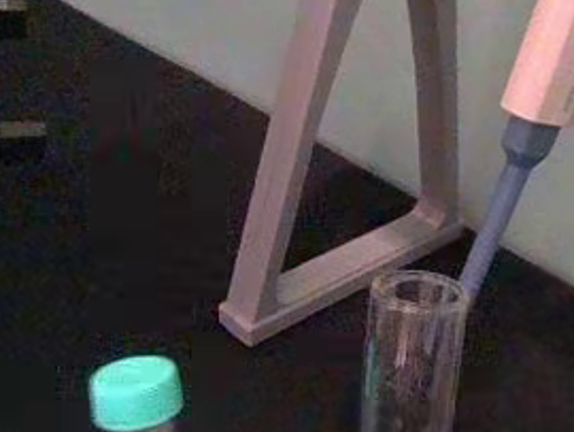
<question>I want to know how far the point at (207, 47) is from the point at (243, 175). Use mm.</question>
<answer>It's about 165 millimeters.</answer>
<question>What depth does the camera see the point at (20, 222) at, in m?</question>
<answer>Approximately 0.504 meters.</answer>
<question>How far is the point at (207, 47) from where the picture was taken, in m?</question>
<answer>I'd say 0.681 meters.</answer>
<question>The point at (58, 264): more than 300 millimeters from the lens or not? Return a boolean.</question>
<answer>true</answer>
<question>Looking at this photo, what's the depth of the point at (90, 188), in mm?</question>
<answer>Approximately 540 millimeters.</answer>
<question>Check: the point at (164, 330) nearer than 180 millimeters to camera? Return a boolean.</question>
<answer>false</answer>
